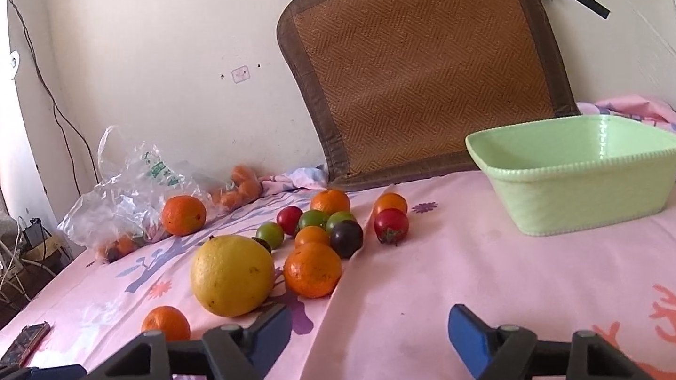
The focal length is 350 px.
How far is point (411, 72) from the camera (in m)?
0.47
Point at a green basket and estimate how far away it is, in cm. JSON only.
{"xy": [560, 175], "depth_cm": 19.1}
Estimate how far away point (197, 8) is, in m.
0.49
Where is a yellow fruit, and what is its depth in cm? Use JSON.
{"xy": [231, 271], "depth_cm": 22.5}
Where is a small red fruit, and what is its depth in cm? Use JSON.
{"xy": [390, 224], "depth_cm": 27.8}
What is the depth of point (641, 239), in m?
0.18
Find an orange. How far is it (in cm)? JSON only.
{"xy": [312, 271], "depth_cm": 22.9}
